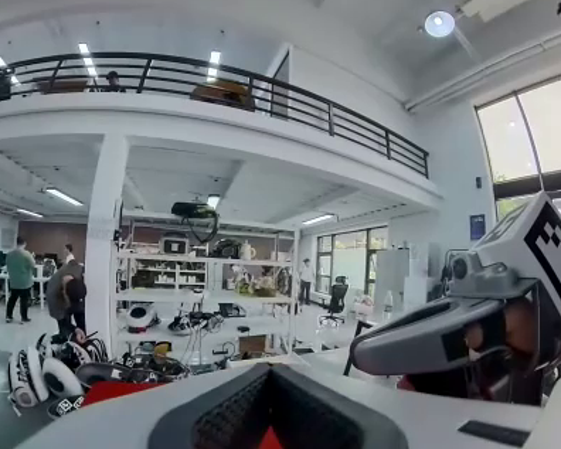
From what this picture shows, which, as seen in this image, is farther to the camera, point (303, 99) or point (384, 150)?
point (384, 150)

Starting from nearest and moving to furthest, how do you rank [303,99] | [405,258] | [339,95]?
1. [303,99]
2. [339,95]
3. [405,258]

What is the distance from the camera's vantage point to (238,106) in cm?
266.9

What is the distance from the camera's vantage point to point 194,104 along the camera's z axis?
6.876 ft

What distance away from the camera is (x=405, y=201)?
3.683 m

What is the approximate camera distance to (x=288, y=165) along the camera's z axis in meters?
2.675

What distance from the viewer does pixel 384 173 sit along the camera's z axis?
328.3 centimetres

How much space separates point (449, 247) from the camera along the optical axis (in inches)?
143.17

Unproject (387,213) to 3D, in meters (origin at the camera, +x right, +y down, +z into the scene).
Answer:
(2.652, -0.331, 5.106)

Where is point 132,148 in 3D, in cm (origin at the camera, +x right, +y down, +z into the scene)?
(-206.2, -115.5, 263.4)

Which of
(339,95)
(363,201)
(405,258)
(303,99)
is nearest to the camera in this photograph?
(303,99)

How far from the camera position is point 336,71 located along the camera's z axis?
12.111ft

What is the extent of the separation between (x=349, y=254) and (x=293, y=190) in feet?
9.179

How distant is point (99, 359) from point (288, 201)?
4497mm

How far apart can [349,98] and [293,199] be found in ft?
7.578

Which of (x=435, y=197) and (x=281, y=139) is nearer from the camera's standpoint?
(x=281, y=139)

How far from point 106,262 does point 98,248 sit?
0.160m

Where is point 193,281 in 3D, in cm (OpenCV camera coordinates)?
(-290.8, 184.4, 659.7)

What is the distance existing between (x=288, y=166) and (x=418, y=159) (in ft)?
10.883

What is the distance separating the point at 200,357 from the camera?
1.849 meters

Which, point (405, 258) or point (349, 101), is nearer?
point (349, 101)

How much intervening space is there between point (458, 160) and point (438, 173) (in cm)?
50.0

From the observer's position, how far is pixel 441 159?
13.240 feet
